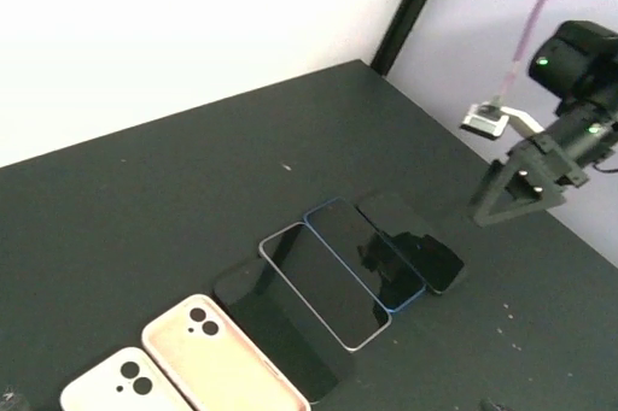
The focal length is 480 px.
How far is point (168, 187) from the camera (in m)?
0.525
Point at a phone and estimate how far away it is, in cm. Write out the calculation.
Position in the image: (250, 403)
Edges: (193, 405), (259, 349)
Size in pixels = sqrt((259 - 193)^2 + (405 - 349)^2) = 87 px
Actual size ≈ 7.8 cm
Distance from the camera = focal length * actual size / size in pixels = 480 * 7.8 / 87 = 43.0 cm
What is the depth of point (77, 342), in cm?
40.0
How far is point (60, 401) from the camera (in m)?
0.360
